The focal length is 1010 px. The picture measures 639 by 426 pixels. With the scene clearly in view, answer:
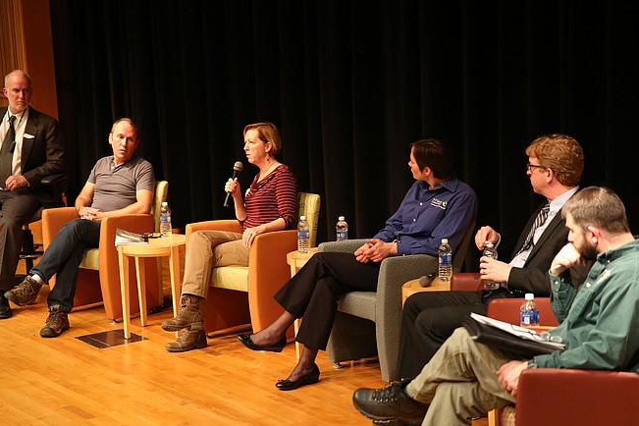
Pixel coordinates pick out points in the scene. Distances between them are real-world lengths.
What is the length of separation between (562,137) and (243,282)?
6.53 feet

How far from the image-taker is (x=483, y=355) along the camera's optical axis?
3.16 m

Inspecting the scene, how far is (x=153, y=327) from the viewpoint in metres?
5.84

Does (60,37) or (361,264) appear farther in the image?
(60,37)

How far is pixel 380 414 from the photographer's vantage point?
144 inches

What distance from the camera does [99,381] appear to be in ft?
15.8

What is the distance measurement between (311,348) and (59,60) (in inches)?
223

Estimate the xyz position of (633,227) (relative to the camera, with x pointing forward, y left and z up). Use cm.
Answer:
(482, -150, -7)

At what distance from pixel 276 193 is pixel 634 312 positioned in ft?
9.06

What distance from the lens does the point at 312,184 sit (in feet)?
21.7

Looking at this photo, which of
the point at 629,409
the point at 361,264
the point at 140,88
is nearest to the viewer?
the point at 629,409

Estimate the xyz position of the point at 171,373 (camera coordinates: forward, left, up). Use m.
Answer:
(4.92, 0.73, -0.79)

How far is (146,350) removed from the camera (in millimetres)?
5340

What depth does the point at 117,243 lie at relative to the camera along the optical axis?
18.5ft

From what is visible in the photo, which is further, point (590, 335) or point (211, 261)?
point (211, 261)

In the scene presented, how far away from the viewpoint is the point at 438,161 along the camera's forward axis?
15.2ft

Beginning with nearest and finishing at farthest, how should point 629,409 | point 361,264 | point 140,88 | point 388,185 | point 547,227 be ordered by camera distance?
point 629,409 < point 547,227 < point 361,264 < point 388,185 < point 140,88

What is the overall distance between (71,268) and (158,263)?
0.54 meters

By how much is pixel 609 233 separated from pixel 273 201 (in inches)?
103

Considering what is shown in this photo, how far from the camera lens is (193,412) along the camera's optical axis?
4.32 meters

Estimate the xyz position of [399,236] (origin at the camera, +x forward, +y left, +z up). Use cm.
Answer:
(485, -38, -11)

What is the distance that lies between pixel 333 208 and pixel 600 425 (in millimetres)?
3638

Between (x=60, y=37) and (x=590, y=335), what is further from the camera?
(x=60, y=37)
